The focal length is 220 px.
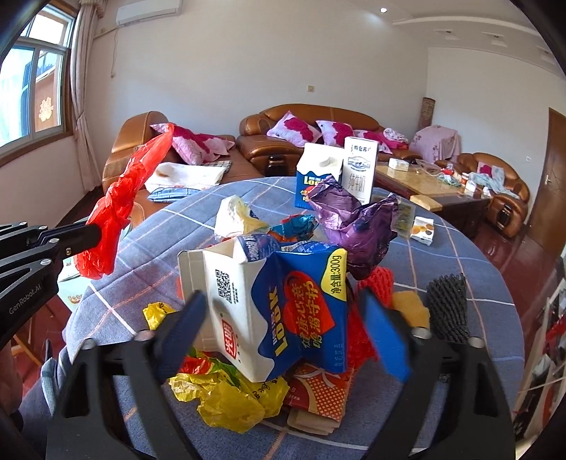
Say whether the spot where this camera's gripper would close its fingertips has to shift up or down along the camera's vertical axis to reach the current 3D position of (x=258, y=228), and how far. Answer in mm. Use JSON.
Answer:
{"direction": "up", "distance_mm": 40}

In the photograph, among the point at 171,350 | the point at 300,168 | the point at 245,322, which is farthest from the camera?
the point at 300,168

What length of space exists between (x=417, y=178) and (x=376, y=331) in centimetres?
153.0

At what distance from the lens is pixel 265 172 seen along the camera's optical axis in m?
1.82

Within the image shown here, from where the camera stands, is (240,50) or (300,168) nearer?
(300,168)

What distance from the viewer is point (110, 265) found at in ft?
0.45

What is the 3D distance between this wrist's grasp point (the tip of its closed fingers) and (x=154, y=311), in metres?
0.10

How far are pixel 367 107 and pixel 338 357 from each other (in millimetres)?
3571

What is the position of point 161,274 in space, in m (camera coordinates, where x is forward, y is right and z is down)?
(0.216, -0.132, 0.047)

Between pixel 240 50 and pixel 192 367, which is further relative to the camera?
pixel 240 50

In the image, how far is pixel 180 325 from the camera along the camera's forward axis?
0.08 metres

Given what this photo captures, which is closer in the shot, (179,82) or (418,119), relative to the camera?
(179,82)

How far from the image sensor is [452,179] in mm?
1294

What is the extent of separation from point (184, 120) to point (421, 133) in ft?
11.89

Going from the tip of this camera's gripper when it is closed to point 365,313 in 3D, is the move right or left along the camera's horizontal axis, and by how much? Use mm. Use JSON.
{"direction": "right", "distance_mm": 40}

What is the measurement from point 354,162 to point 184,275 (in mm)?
305

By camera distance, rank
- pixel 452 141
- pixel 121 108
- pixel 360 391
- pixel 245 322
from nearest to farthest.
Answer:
pixel 245 322
pixel 360 391
pixel 121 108
pixel 452 141

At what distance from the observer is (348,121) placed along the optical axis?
2.43 m

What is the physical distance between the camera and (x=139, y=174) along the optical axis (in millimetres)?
126

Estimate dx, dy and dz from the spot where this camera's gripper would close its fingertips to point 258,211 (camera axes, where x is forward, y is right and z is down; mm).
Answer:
(226, -37, -70)

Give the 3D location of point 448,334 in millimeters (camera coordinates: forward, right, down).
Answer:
(132, 147, 89)

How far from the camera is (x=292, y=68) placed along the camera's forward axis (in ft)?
7.24

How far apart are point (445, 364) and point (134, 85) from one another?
9.570ft

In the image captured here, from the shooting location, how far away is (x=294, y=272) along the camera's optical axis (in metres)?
0.11

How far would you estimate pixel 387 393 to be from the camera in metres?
0.12

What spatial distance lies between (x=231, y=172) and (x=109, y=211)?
1.18 m

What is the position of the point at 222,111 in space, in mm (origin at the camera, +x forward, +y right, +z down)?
(2243, -681, -1420)
